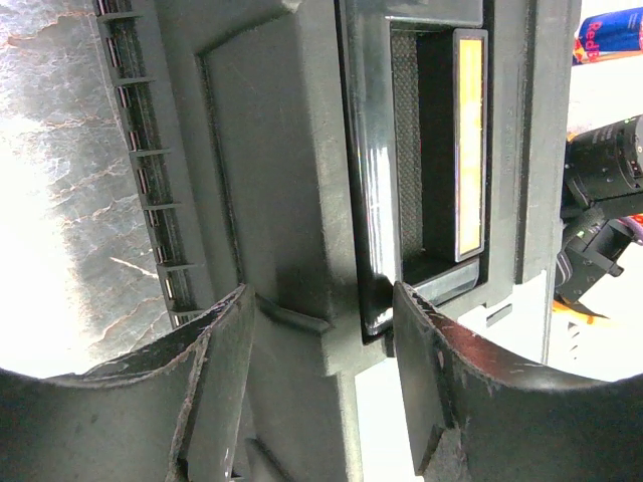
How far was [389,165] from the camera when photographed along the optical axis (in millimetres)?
138

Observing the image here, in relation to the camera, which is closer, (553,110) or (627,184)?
(553,110)

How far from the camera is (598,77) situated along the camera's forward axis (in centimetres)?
65.2

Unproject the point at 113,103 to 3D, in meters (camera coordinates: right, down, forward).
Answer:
(-0.144, -0.093, 0.261)

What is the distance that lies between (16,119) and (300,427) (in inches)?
9.54

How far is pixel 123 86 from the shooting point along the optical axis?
163mm

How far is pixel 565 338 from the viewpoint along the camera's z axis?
0.781 metres

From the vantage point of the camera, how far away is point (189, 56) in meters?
0.144

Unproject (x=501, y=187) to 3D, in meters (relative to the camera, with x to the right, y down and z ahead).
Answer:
(0.081, -0.025, 0.182)

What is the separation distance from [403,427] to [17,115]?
0.909ft

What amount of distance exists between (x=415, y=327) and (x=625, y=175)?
0.891 ft

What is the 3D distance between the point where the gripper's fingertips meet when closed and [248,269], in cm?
3.2

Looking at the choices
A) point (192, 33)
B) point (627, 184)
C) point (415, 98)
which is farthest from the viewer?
point (627, 184)

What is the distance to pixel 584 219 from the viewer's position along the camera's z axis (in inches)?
12.85

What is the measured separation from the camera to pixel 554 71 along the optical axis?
18.4cm

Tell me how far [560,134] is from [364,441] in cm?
17.6

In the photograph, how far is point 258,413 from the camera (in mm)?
181

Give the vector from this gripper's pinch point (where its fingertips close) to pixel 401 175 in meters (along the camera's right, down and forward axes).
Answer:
(0.033, -0.048, 0.017)

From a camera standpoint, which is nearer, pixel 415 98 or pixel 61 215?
pixel 415 98

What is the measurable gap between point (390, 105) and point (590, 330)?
34.43 inches

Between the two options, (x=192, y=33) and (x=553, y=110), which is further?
(x=553, y=110)

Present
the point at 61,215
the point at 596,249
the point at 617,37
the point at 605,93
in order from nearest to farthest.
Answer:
1. the point at 61,215
2. the point at 596,249
3. the point at 617,37
4. the point at 605,93

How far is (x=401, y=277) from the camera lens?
0.151 meters

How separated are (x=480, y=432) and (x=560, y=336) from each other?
2.734ft

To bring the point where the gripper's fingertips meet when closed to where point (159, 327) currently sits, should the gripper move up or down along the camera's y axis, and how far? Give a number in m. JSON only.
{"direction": "down", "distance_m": 0.048}

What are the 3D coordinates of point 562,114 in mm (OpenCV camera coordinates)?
(119, -64, 197)

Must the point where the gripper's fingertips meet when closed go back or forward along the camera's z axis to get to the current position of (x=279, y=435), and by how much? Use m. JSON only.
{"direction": "forward", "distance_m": 0.028}
